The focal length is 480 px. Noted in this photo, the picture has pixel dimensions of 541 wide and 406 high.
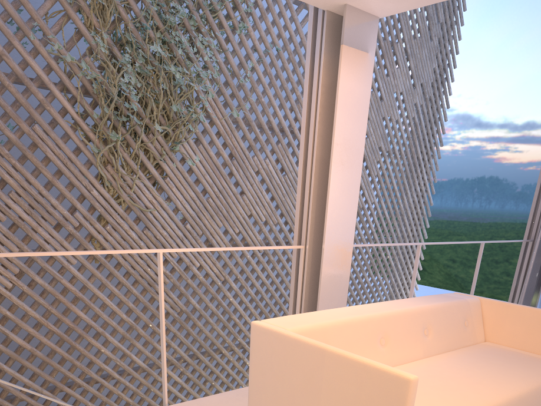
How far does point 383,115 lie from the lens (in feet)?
15.6

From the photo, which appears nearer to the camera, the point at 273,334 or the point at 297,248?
the point at 273,334

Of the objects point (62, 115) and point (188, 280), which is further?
point (188, 280)

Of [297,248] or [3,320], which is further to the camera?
[3,320]

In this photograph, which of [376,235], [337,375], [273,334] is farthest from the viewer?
[376,235]

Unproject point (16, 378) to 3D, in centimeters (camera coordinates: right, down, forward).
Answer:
(-136, 87, 246)

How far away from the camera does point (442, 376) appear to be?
4.11 ft

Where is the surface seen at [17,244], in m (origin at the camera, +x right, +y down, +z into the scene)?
(-1.25, 0.19, 2.52)

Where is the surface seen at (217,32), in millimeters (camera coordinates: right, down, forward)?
(-305, -906, 3422)

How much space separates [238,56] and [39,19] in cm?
122

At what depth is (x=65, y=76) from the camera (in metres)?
2.74

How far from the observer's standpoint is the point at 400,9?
1748mm

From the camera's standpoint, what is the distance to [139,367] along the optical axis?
3072 millimetres

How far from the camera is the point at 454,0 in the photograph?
5.41 meters

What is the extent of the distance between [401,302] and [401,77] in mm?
3626

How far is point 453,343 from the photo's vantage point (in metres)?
1.58

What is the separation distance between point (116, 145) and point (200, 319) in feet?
3.97

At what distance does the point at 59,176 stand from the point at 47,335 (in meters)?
0.83

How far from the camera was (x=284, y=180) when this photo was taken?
3896mm

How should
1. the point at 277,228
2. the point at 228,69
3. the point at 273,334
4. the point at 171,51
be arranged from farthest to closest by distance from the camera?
the point at 277,228 > the point at 228,69 > the point at 171,51 > the point at 273,334

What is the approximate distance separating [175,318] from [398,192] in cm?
274

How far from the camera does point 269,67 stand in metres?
3.73

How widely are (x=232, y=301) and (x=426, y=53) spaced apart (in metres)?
2.98
